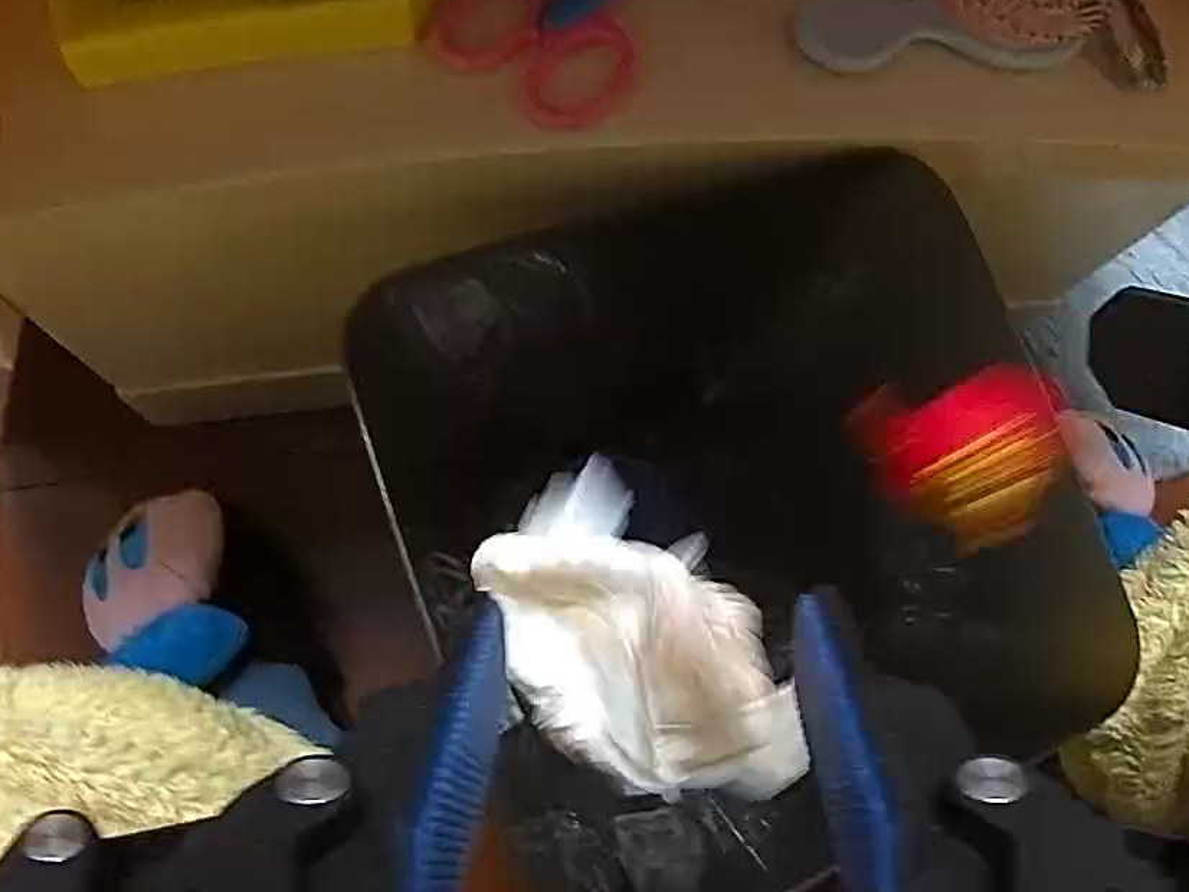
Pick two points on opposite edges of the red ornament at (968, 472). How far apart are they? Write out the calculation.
Real size ≈ 4.8 cm
Edges: (949, 387), (985, 546)
Size in the image = √((985 − 949)² + (546 − 387)²) = 163 px
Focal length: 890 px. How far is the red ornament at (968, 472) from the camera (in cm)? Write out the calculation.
Depth = focal length × real size / size in the image = 890 × 4.8 / 163 = 26.2 cm
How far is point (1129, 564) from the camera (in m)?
0.39
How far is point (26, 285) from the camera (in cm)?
25.3
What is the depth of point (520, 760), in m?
0.20
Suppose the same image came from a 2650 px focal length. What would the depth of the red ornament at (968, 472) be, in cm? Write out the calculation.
Depth = focal length × real size / size in the image = 2650 × 4.8 / 163 = 78.0 cm
